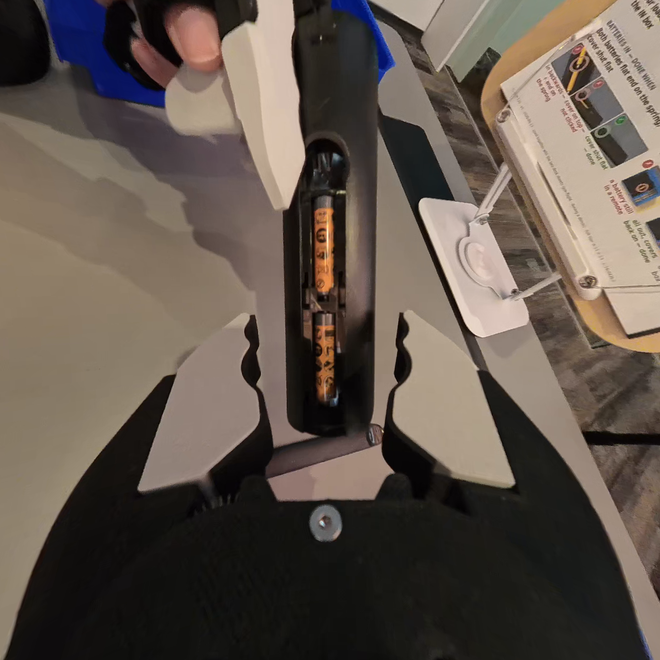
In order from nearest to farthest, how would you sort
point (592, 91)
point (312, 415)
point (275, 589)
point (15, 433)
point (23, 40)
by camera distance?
1. point (275, 589)
2. point (312, 415)
3. point (15, 433)
4. point (23, 40)
5. point (592, 91)

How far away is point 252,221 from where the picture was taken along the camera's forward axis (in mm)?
277

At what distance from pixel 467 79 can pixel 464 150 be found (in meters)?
1.28

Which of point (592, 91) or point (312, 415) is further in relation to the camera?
point (592, 91)

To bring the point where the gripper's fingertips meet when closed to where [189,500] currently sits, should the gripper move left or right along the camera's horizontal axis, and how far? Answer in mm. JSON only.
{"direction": "left", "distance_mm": 28}

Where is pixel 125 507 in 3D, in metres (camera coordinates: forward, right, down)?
(0.056, -0.041, 0.036)

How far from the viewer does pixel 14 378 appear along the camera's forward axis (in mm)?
168

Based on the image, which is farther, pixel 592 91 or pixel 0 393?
pixel 592 91

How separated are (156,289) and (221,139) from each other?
187 mm

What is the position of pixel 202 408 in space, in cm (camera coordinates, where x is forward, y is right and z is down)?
(7.8, -3.6, 2.2)

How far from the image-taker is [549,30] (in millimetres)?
274

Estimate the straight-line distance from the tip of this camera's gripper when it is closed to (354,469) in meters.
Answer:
0.17

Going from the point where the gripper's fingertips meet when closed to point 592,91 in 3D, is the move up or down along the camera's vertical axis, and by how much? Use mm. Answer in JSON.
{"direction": "up", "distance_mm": 214}

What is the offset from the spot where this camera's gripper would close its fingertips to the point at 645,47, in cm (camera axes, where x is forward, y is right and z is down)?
(8.9, 26.9, -23.3)

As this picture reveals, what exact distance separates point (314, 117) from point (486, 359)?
36.4cm

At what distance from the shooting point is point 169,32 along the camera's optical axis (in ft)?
0.34

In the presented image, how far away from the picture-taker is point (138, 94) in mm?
253

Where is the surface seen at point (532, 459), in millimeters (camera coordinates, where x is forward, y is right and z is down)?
(65, 47, 30)

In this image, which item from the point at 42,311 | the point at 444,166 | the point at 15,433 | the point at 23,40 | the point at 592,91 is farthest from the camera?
the point at 444,166

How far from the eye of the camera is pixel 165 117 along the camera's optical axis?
271 millimetres

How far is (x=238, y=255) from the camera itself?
0.26 m

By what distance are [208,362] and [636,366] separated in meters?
3.62

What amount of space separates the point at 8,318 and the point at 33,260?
43 millimetres

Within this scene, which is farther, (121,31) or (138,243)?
(138,243)

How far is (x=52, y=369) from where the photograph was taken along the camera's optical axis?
17.7cm

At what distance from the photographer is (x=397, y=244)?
1.202ft

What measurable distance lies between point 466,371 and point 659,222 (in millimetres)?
290
